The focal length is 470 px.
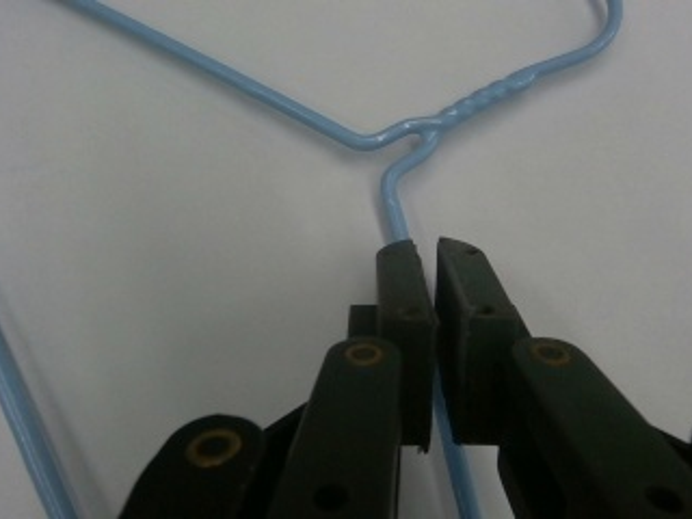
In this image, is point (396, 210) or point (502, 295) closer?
point (502, 295)

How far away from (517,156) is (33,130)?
0.447 feet

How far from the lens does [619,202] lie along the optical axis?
0.416ft

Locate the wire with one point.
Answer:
(401, 221)

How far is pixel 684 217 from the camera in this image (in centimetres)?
12.5

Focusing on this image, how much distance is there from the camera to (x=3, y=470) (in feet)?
0.361

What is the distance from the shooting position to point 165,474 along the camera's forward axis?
5.3 centimetres

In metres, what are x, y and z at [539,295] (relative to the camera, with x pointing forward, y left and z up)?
(0.119, -0.051, -0.009)

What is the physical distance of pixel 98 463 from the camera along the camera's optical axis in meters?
0.110

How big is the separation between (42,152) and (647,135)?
0.173 m

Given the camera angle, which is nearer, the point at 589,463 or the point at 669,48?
the point at 589,463

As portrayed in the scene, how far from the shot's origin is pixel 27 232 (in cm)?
12.7

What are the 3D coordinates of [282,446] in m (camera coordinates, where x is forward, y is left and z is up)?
(0.062, 0.008, -0.024)

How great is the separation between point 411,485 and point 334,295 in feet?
0.156

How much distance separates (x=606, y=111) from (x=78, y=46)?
0.523ft

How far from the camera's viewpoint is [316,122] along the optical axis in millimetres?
134

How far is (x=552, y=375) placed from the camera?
0.211 feet

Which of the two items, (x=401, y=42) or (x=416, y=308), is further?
(x=401, y=42)
